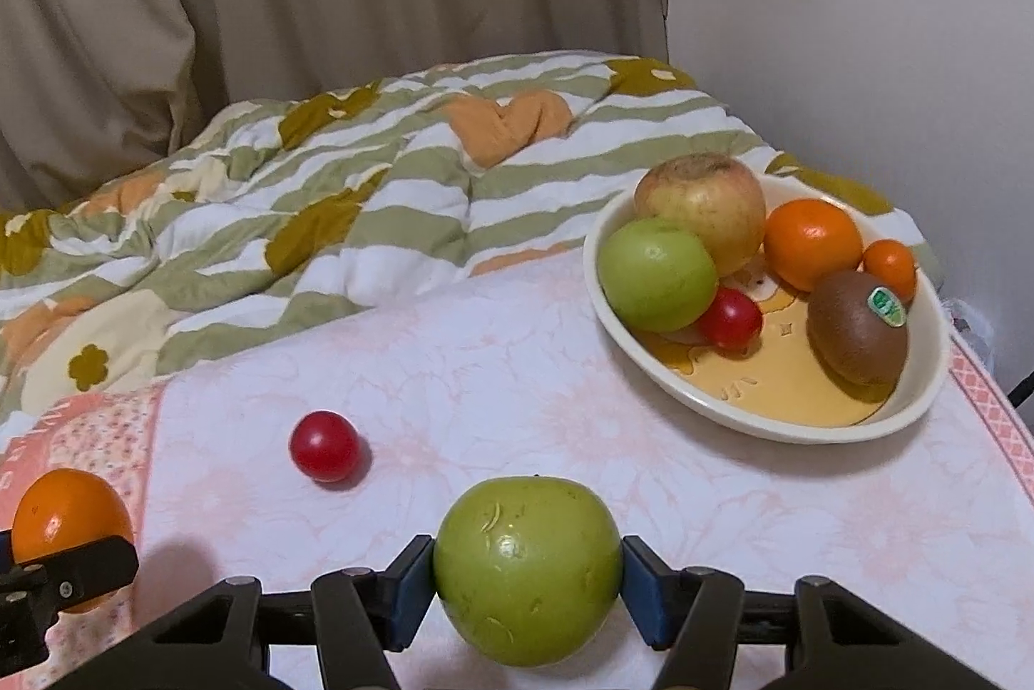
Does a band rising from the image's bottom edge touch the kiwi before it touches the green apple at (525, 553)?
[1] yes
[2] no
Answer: 2
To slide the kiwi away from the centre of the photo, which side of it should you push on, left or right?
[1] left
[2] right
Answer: 1
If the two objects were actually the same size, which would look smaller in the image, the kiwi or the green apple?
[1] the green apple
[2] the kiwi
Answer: 2
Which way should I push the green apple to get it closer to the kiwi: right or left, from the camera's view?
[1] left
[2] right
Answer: 2
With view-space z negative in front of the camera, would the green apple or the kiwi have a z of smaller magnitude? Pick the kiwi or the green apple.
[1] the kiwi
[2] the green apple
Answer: 2
